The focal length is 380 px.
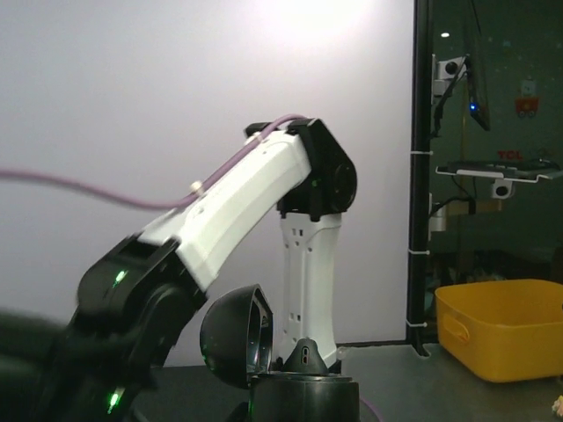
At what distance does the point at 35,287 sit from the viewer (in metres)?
0.788

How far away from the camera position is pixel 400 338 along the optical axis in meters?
0.838

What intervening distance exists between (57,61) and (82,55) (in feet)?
0.151

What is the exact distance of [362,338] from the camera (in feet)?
2.739

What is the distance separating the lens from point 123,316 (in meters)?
0.251

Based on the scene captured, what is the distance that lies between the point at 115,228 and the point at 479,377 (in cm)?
75.6

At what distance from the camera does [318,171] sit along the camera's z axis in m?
0.411

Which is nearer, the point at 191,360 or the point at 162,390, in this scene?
the point at 162,390

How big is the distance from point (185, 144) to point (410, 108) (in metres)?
0.460

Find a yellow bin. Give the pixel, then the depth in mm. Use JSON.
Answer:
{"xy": [523, 352], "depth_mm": 639}

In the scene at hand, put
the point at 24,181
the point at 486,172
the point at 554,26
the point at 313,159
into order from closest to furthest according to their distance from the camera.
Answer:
1. the point at 313,159
2. the point at 486,172
3. the point at 24,181
4. the point at 554,26

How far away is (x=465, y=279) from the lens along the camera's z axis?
112.44 inches

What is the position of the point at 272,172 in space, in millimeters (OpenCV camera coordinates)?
(-8, -37, 368)

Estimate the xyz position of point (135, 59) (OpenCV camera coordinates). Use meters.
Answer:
(-0.277, -0.288, 0.739)

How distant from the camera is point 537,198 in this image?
267.1cm

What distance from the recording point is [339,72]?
0.757m

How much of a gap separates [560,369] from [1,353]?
0.831 meters

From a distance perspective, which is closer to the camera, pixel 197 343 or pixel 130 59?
pixel 130 59
